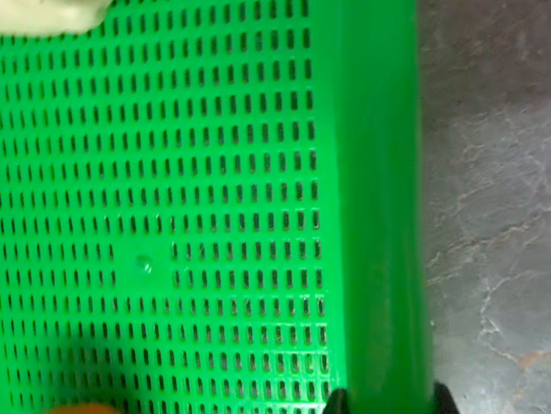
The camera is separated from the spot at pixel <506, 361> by 16 centimetres.
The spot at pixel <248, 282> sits 19 centimetres from the camera.
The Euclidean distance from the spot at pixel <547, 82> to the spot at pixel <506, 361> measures 11 centimetres.
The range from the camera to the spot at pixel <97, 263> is 21 centimetres.
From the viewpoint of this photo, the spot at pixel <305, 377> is 18 centimetres away.
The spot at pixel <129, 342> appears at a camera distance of 21 centimetres.
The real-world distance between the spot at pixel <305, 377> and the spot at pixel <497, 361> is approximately 8 centimetres.
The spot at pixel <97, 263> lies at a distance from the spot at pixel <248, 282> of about 7 centimetres.
